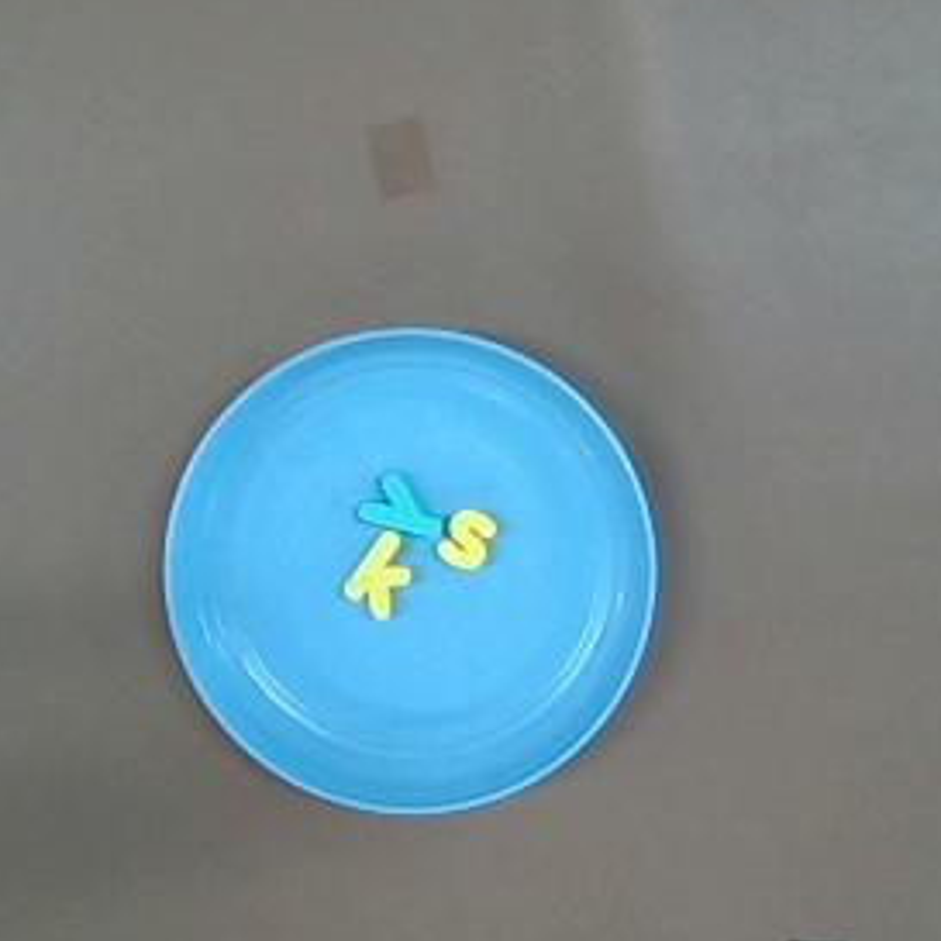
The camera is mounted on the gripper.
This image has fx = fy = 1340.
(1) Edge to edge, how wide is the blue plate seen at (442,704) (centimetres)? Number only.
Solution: 20
